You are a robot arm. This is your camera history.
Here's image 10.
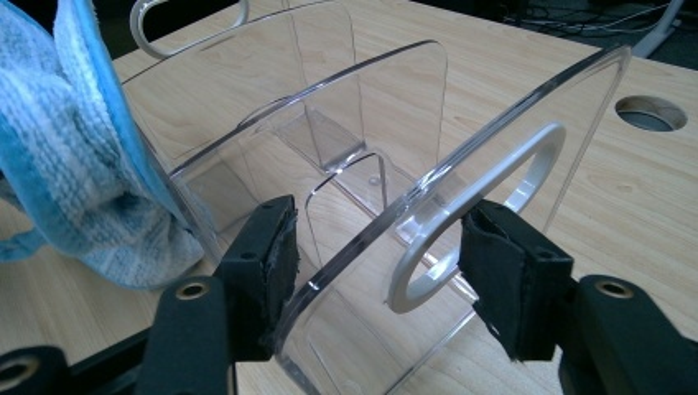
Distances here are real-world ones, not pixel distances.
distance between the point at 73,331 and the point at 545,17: 82.0 in
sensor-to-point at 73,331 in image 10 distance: 8.8 in
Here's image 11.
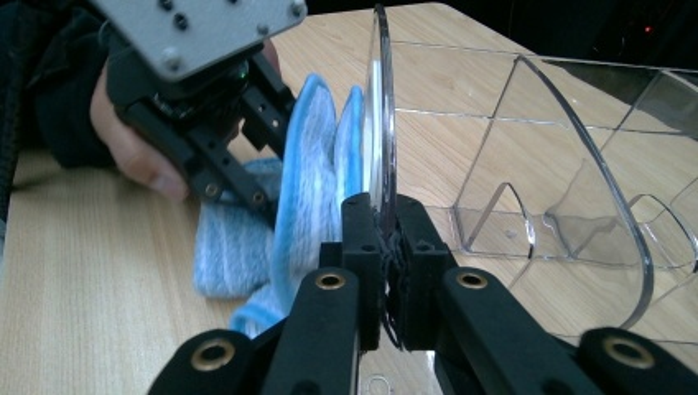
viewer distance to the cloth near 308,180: 6.4 in
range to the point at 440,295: 2.8 in
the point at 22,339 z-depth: 7.4 in
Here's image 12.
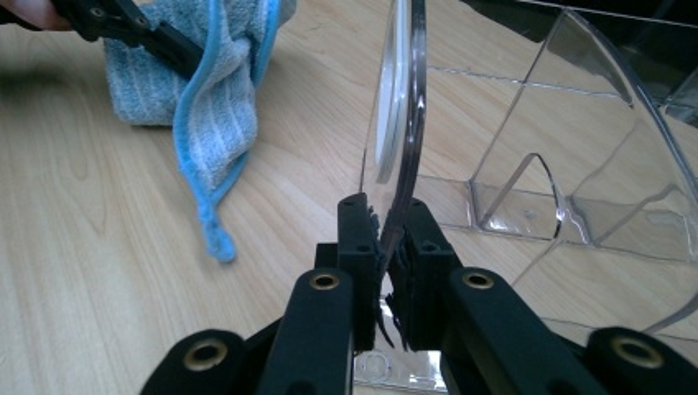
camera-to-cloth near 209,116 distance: 8.9 in
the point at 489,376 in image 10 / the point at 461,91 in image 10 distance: 10.1 in
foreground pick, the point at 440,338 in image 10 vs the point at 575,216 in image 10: The point at 440,338 in image 10
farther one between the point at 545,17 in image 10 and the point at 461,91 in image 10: The point at 545,17 in image 10
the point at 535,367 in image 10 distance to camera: 7.3 in
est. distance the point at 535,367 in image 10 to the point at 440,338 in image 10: 1.9 in
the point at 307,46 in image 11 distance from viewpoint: 18.1 in
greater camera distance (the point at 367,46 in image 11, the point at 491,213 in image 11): The point at 367,46 in image 11
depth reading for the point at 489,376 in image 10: 7.3 in
